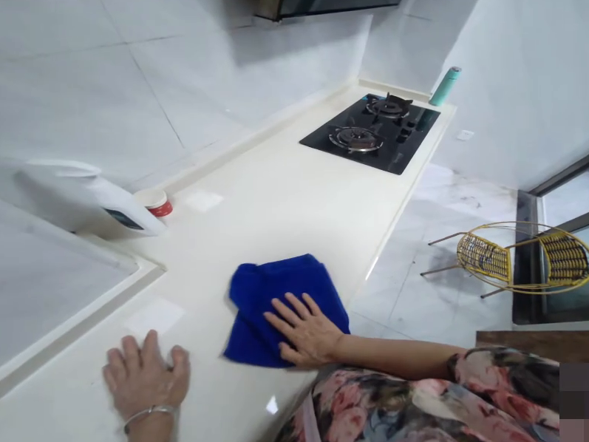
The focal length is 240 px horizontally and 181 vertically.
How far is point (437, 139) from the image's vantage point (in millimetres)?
945

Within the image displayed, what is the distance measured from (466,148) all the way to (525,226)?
928 millimetres

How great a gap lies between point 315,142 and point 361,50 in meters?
0.776

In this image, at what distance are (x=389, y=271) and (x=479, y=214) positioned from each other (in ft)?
3.450

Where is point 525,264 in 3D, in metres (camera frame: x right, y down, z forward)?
(1.560, 0.397, 1.426)

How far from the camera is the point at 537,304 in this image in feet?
4.102

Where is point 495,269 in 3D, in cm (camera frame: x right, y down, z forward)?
(107.0, 34.4, 115.5)

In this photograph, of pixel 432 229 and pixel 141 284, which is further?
pixel 432 229

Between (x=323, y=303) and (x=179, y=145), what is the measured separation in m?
0.595

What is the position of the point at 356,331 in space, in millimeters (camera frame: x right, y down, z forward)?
(309, 705, 1183)

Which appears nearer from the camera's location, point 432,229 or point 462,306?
point 462,306

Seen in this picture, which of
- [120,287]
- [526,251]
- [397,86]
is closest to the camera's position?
[120,287]

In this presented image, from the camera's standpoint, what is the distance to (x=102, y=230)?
596mm

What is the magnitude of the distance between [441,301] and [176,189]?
55.51 inches

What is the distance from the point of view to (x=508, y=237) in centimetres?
156.1

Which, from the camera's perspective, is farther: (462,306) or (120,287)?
(462,306)

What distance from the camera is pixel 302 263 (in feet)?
1.845

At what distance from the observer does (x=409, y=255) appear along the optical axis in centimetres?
143.7

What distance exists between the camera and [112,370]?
1.514ft

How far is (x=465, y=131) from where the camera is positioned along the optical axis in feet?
5.292

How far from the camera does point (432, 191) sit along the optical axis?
181.9cm

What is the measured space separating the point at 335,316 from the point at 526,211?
2.227 meters

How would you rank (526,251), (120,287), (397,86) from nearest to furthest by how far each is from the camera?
(120,287) < (397,86) < (526,251)
